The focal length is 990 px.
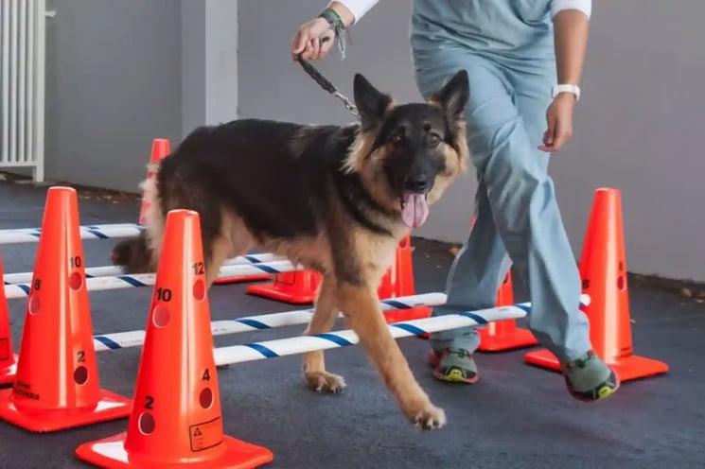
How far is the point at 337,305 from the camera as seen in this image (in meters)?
3.24

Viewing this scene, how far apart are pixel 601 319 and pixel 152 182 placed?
1.72 metres

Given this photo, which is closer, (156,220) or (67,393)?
(67,393)

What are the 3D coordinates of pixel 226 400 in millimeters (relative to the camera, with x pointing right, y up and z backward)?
(-400, -527, -3141)

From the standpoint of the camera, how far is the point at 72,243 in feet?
9.47

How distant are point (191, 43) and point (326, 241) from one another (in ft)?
17.2

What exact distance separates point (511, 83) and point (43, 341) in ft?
5.46

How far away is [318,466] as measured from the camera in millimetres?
2553

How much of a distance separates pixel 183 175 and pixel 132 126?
5.61 metres

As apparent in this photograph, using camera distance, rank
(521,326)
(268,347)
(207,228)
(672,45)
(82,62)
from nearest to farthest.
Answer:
(268,347), (207,228), (521,326), (672,45), (82,62)

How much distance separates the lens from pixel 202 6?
25.4ft

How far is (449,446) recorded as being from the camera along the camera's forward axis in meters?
2.73

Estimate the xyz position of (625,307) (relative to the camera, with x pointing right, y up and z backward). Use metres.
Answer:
(1.05, -0.28, -3.78)

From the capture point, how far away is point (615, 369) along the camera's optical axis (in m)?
3.61

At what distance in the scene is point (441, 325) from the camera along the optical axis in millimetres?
3197

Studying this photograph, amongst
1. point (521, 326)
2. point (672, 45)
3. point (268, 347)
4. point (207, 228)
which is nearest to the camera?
point (268, 347)

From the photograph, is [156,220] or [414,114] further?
[156,220]

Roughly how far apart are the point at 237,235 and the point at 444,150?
0.82m

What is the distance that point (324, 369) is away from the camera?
3.39 meters

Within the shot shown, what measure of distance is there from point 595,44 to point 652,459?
3.31 meters

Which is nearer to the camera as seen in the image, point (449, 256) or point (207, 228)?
point (207, 228)

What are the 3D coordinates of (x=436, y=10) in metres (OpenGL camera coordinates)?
(0.27, 0.72, -3.19)

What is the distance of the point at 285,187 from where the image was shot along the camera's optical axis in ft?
10.4
